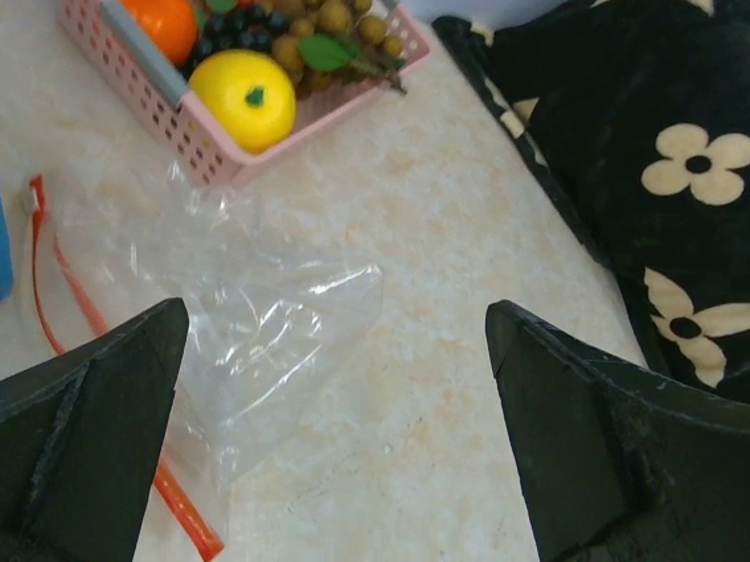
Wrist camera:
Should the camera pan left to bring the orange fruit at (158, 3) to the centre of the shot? yes
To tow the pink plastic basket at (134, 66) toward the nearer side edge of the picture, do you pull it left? yes
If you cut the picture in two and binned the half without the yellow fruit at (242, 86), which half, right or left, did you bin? right
